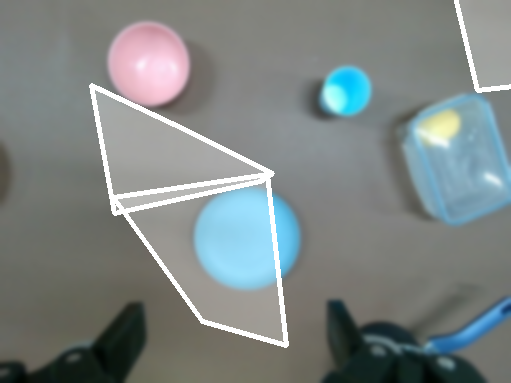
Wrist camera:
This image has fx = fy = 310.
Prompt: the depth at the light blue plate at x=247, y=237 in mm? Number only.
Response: 607

